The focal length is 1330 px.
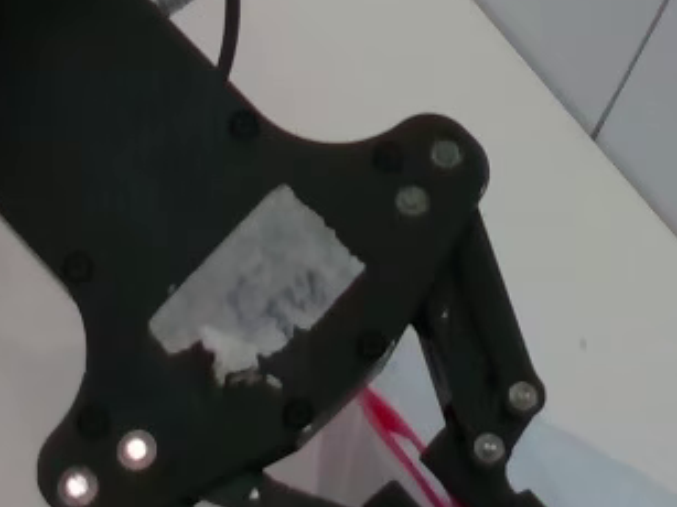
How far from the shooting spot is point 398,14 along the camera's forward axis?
2.071 ft

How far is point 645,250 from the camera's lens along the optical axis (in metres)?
0.540

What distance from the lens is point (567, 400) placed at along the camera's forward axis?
1.481 feet

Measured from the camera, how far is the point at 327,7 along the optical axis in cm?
61.1

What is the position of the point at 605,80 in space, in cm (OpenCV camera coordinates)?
(11.9, -7.7, 58.9)

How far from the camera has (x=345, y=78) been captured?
566 mm

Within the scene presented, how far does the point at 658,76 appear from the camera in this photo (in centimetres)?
56.0

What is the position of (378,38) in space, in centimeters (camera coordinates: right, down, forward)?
(1.8, -9.8, 60.4)

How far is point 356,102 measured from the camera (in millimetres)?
555

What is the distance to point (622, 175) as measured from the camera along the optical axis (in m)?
0.586

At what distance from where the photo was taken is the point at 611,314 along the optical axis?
49.8cm
